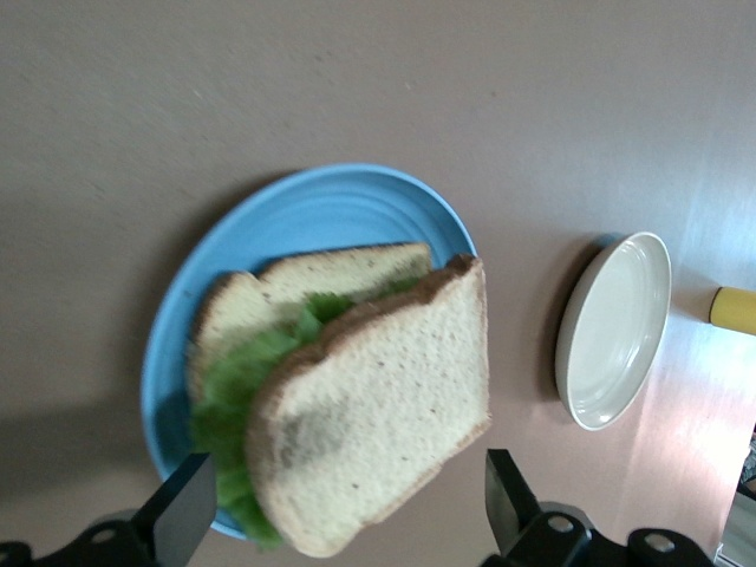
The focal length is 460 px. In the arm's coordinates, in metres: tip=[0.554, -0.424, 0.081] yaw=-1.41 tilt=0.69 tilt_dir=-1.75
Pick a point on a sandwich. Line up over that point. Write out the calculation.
Sandwich: at (337, 369)
Where the gripper would land: (301, 415)
Gap right in the image ~ 0.019 m
Gap up in the image ~ 0.015 m
Image right, in the arm's axes = (cos(yaw), sin(yaw)) = (cos(-1.41), sin(-1.41)) = (0.160, -0.987)
Image up, in the arm's axes = (-sin(yaw), cos(yaw)) = (0.987, 0.160)
Move = gap right * image right + gap up * image up = 0.019 * (0.160, -0.987) + 0.015 * (0.987, 0.160) = (0.018, -0.016) m
Target = tip + move = (0.554, -0.424) + (0.018, -0.016) = (0.572, -0.440) m
Length of the move = sqrt(0.018**2 + (-0.016)**2) = 0.024 m
Lined up before the move (within 0.02 m)? 0.024 >= 0.02, so no
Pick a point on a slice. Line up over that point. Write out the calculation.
Slice: at (360, 416)
Where the gripper would land: (301, 415)
Gap right in the image ~ 0.029 m
Gap up in the image ~ -0.012 m
Image right, in the arm's axes = (cos(yaw), sin(yaw)) = (cos(-1.41), sin(-1.41)) = (0.160, -0.987)
Image up, in the arm's axes = (-sin(yaw), cos(yaw)) = (0.987, 0.160)
Move = gap right * image right + gap up * image up = 0.029 * (0.160, -0.987) + (-0.012) * (0.987, 0.160) = (-0.007, -0.031) m
Target = tip + move = (0.554, -0.424) + (-0.007, -0.031) = (0.547, -0.455) m
Length of the move = sqrt((-0.007)**2 + (-0.031)**2) = 0.032 m
Lined up before the move (within 0.02 m)? 0.032 >= 0.02, so no
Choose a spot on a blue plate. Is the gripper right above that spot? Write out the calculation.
Blue plate: at (345, 206)
Where the gripper would land: (301, 415)
Gap right in the image ~ 0.053 m
Gap up in the image ~ 0.078 m
Image right, in the arm's axes = (cos(yaw), sin(yaw)) = (cos(-1.41), sin(-1.41)) = (0.160, -0.987)
Image up, in the arm's axes = (-sin(yaw), cos(yaw)) = (0.987, 0.160)
Move = gap right * image right + gap up * image up = 0.053 * (0.160, -0.987) + 0.078 * (0.987, 0.160) = (0.085, -0.040) m
Target = tip + move = (0.554, -0.424) + (0.085, -0.040) = (0.639, -0.464) m
Length of the move = sqrt(0.085**2 + (-0.040)**2) = 0.094 m
Lined up (within 0.02 m)? 0.094 >= 0.02, so no
